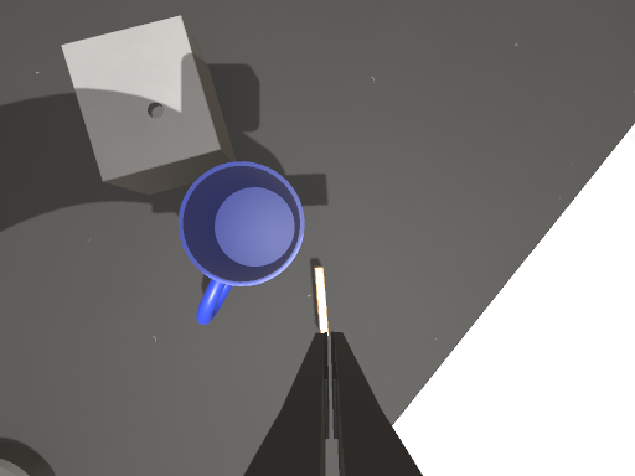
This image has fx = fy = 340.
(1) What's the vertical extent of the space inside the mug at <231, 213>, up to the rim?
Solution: 64 millimeters
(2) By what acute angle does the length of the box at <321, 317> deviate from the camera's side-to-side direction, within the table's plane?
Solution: 85°
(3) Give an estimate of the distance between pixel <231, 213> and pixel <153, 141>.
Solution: 83 millimeters
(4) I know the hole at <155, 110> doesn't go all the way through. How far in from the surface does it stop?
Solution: 6 millimeters
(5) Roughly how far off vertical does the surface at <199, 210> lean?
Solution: 3°
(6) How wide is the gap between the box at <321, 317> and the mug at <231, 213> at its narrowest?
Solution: 21 millimeters
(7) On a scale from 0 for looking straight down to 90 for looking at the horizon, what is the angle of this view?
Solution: 3°
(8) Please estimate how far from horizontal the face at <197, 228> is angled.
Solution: 87°
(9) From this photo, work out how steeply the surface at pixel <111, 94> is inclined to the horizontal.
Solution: 0°
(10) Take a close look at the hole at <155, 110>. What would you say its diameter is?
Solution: 10 millimeters
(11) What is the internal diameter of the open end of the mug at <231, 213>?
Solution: 72 millimeters
